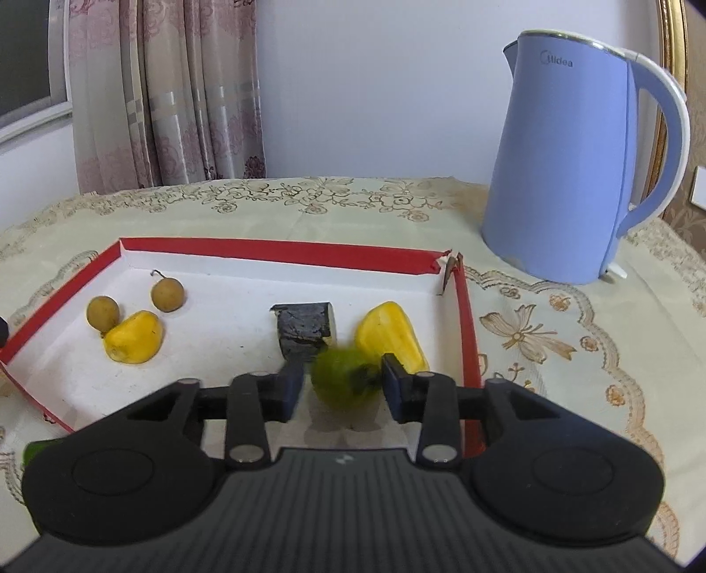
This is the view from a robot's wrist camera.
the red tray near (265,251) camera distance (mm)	261
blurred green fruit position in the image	(347,375)
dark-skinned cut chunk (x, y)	(305,329)
